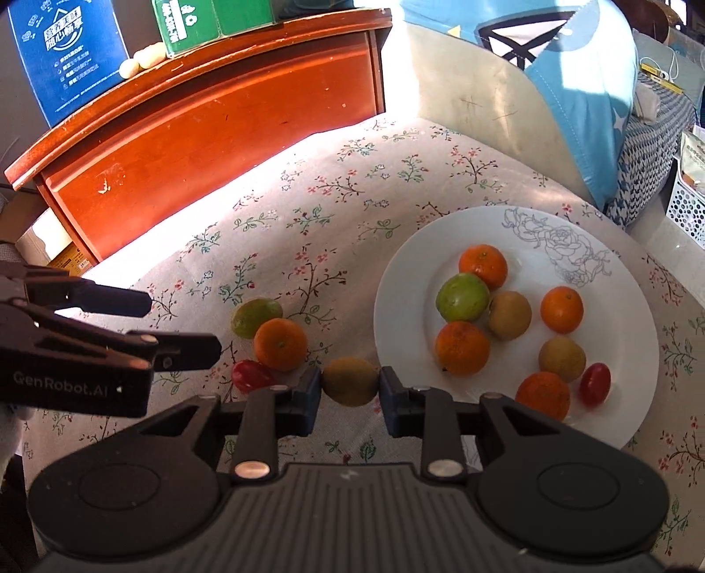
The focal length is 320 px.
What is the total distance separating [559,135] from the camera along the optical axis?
0.757ft

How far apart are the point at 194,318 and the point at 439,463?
227 mm

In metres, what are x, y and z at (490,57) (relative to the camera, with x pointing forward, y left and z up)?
(0.240, -0.142, 0.238)

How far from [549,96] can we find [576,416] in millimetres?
261

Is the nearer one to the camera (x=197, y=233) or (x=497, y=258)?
(x=497, y=258)

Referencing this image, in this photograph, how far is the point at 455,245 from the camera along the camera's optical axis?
8.99 inches

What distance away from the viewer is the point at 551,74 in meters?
0.20

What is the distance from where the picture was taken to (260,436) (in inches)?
2.70

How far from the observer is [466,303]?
0.18 meters

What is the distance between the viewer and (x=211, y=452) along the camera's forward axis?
0.07 metres

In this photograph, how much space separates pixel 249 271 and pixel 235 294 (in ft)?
0.08

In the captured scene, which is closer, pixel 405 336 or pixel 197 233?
pixel 405 336

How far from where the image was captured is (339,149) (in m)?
0.35

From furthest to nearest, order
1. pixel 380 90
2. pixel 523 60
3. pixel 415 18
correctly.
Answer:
pixel 380 90
pixel 415 18
pixel 523 60

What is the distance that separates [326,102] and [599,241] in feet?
1.13

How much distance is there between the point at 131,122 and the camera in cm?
25.0

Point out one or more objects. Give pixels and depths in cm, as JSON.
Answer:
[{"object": "grey rose drawing", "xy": [580, 261], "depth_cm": 20.1}]

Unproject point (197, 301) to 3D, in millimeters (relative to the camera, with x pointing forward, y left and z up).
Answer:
(248, 122, -5)
